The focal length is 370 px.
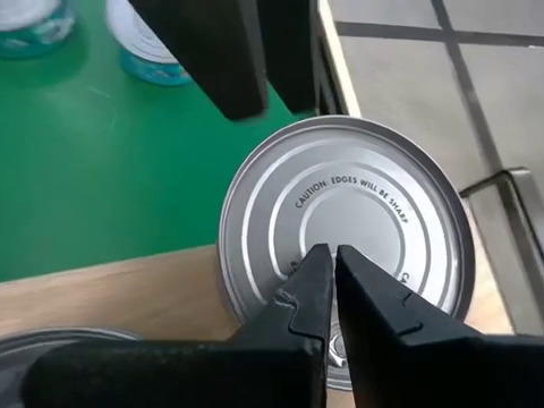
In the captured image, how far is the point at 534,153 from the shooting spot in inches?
59.95

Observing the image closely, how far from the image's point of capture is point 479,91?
1.568m

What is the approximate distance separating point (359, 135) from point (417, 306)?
0.073 meters

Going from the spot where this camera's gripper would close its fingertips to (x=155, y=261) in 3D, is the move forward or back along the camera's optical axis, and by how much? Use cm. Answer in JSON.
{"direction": "forward", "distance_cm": 2.6}

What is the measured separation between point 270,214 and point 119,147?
8.36 inches

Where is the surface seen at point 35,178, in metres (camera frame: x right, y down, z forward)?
(-0.165, -0.018, 0.272)

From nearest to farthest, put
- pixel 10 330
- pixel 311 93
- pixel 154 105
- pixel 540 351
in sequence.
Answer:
pixel 540 351 < pixel 10 330 < pixel 311 93 < pixel 154 105

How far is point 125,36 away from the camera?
0.283 m

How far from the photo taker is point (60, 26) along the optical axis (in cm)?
29.1

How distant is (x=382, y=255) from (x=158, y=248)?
19.7cm

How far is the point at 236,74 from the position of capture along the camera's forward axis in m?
0.097

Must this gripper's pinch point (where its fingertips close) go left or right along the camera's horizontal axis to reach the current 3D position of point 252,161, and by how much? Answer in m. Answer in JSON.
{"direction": "left", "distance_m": 0.026}

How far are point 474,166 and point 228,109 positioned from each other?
157.4 centimetres

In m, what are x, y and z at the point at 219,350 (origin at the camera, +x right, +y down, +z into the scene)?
(-0.005, 0.014, 0.035)

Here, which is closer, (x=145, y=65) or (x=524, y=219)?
(x=524, y=219)

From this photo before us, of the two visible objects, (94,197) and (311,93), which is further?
(94,197)

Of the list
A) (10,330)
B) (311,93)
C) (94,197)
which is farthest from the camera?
(94,197)

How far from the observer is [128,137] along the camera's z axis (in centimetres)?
29.4

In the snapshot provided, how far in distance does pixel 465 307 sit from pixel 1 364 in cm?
12.7

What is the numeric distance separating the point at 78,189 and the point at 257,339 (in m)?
0.257

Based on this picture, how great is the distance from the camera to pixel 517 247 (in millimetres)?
142

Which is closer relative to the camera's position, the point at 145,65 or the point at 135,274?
the point at 135,274

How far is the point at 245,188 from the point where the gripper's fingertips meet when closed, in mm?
38

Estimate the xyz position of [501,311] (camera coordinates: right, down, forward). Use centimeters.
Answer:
(10.1, 4.7, 15.4)

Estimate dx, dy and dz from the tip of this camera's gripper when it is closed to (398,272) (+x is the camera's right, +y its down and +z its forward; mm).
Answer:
(20, 4, 7)

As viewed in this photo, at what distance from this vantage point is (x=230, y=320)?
5.19 inches

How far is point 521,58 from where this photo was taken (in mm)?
1699
